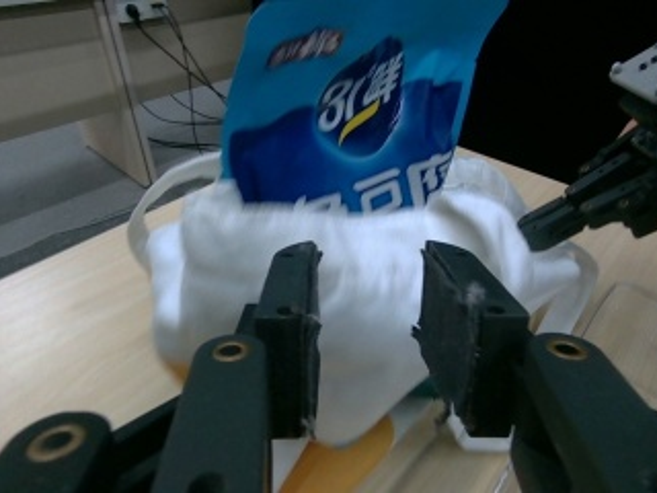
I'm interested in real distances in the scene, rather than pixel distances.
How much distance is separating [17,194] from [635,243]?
1.832m

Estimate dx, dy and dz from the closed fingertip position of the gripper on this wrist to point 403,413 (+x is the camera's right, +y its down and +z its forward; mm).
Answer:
(35, 99, 166)

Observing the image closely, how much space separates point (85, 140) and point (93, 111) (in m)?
0.606

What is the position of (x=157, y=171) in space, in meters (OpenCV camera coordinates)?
(-0.676, -0.296, 1.758)

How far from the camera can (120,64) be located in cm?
140.3

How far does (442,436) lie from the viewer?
0.972 ft

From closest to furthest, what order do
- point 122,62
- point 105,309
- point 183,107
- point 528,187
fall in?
point 105,309 < point 528,187 < point 122,62 < point 183,107

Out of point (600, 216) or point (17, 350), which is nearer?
point (600, 216)

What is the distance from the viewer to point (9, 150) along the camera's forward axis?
1.833 metres

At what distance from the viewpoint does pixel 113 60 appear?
1384 mm

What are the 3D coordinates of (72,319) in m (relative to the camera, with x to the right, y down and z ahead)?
(-0.210, 0.060, 0.365)

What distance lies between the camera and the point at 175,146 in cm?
195.3

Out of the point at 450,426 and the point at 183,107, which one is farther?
the point at 183,107

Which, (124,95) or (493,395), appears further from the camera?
(124,95)

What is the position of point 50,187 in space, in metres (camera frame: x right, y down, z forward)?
(-1.020, -0.215, 1.629)

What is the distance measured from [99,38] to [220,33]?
0.511 m

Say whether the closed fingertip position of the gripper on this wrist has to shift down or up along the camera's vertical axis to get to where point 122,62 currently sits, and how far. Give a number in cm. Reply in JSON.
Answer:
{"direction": "up", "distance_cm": 58.9}

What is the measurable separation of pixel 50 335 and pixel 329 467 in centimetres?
24.9

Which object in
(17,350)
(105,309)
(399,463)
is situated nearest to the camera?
(399,463)

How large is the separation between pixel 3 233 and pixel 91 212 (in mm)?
258

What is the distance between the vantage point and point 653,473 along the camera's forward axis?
45 millimetres

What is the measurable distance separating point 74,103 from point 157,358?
1.307m

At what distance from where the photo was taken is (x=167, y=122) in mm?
2061

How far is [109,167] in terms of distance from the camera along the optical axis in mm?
1769

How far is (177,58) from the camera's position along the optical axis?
1609 millimetres

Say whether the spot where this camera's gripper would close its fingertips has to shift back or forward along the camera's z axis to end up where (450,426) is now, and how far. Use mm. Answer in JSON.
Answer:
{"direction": "forward", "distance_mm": 187}

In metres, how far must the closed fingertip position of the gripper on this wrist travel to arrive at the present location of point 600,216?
0.239
